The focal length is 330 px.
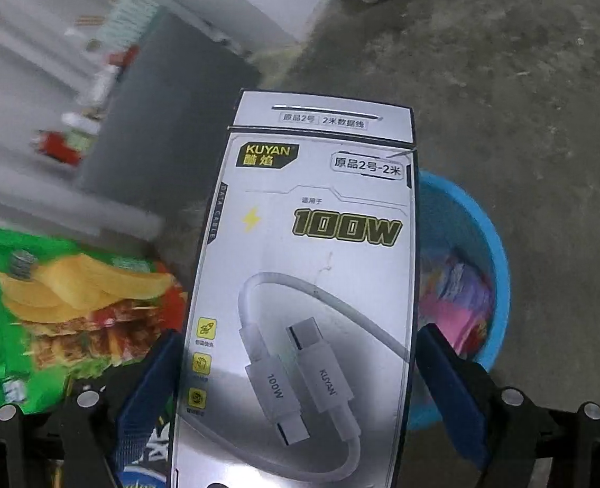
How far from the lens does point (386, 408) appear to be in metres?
0.09

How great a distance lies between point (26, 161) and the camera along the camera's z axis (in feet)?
2.47

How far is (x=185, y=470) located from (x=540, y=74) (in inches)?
25.68

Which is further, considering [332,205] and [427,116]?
[427,116]

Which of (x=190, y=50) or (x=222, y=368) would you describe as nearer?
(x=222, y=368)

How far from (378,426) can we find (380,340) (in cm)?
2.7

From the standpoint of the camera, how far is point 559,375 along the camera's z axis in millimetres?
292

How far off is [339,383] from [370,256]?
4.2 cm

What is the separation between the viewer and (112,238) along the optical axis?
104.6 centimetres

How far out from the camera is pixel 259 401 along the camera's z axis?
0.302 ft

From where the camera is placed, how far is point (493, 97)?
0.44 m

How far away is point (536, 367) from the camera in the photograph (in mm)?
317

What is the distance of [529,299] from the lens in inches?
13.74

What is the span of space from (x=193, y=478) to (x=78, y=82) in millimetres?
1241

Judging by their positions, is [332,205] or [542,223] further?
[542,223]

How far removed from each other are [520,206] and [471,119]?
0.18 m

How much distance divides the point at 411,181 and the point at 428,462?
0.45 meters

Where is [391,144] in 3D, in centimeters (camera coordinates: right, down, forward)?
(3.7, -4.0, 12.3)

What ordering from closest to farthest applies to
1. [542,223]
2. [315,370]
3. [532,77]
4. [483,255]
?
1. [315,370]
2. [483,255]
3. [542,223]
4. [532,77]

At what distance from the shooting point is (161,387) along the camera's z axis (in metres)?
0.09

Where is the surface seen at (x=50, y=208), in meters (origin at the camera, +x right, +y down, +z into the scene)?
(-0.821, -0.120, 0.839)

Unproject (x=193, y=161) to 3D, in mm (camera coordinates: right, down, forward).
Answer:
(-312, -243, 899)

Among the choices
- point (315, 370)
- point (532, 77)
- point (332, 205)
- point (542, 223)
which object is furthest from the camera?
point (532, 77)
